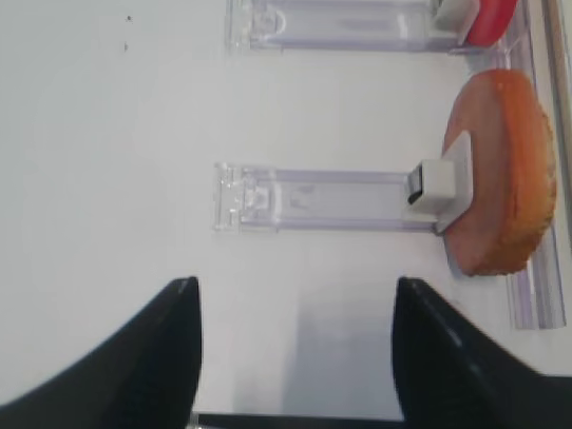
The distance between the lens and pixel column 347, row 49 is 31.6 cm.
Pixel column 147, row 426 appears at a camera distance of 8.4 cm.
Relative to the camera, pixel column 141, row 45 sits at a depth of 31.7 cm.
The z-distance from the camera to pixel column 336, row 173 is 29.7 cm.
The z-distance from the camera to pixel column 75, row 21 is 32.1 cm.
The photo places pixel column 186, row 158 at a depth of 30.0 cm.
